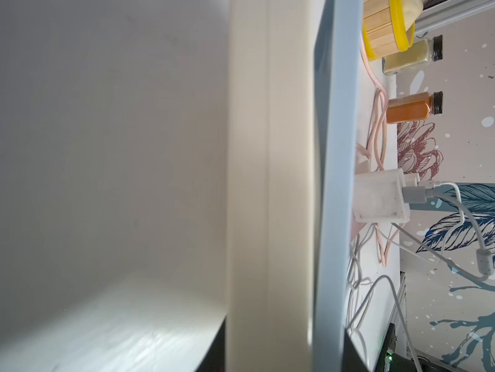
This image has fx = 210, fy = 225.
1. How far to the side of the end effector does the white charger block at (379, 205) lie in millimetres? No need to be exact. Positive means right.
122
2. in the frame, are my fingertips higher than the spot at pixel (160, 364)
yes
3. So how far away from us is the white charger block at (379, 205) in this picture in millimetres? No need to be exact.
246
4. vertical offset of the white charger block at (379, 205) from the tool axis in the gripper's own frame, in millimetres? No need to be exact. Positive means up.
-47
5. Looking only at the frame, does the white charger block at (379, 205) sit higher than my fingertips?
yes
